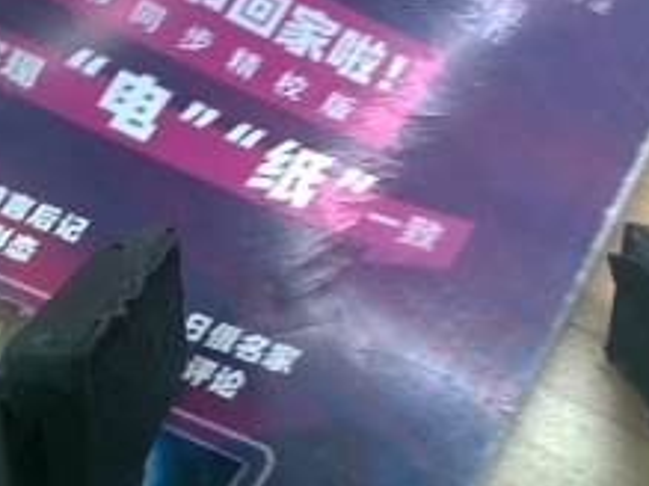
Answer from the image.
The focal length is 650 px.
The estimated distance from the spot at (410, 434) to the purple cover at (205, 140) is 6.3cm.
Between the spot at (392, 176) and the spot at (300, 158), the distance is 1.7cm.
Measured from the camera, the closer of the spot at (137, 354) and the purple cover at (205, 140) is the spot at (137, 354).
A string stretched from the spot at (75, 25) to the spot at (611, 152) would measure 10.3cm.
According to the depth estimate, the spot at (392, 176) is 11.7cm from the camera.
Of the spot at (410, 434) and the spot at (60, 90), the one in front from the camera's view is the spot at (410, 434).
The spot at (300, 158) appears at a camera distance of 11.2cm.
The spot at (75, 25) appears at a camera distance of 12.5cm.
